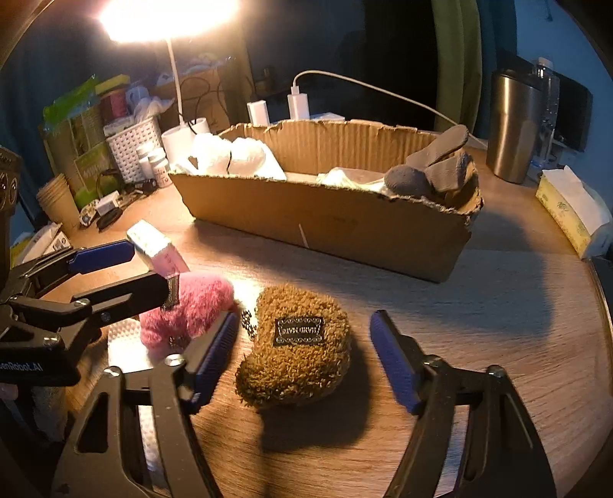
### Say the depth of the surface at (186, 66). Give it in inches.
13.8 in

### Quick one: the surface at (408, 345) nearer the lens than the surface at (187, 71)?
yes

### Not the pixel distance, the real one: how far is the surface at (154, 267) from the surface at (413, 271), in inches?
7.2 in

